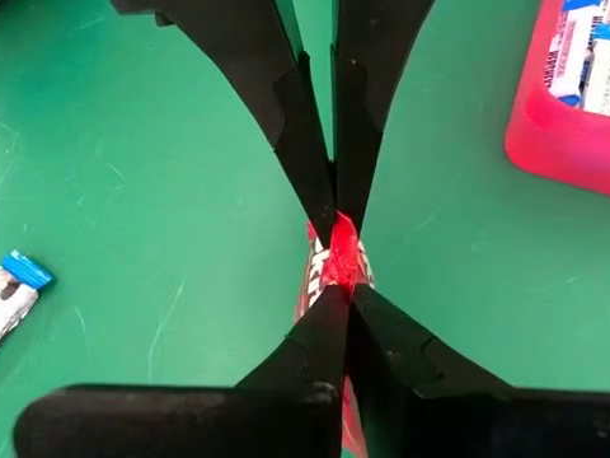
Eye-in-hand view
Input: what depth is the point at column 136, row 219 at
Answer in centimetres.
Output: 25.5
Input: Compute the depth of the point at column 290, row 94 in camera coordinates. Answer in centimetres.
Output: 9.1
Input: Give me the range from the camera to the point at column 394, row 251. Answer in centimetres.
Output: 23.8
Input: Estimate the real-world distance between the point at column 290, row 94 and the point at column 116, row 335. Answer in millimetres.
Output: 196
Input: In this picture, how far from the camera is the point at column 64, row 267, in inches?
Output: 9.7
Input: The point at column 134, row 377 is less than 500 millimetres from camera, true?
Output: Yep
